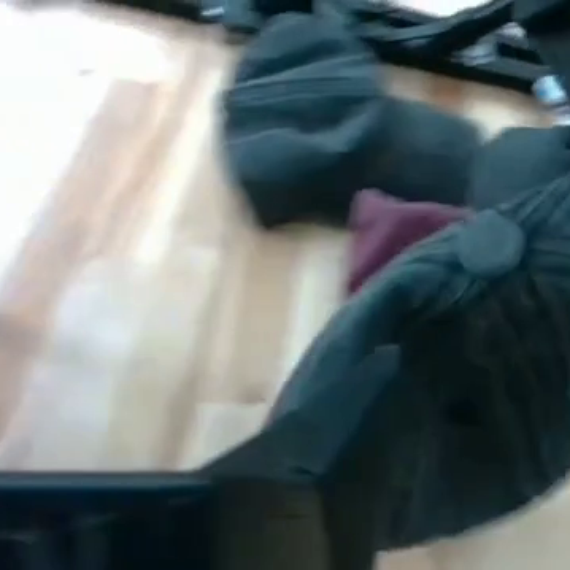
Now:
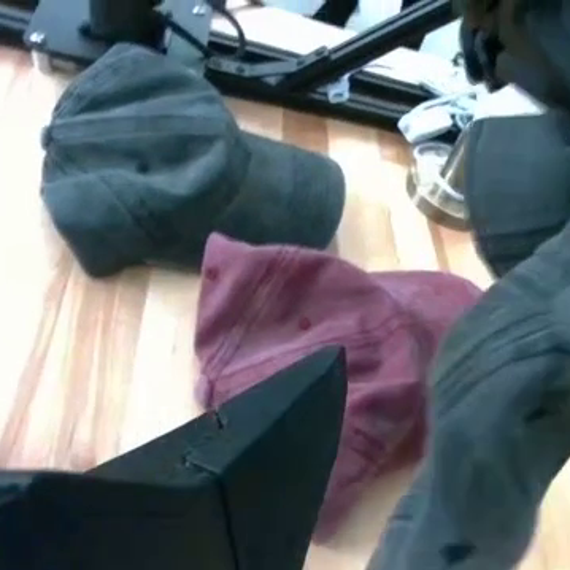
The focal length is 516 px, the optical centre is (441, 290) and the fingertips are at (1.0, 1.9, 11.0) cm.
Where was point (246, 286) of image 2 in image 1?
[393, 240]
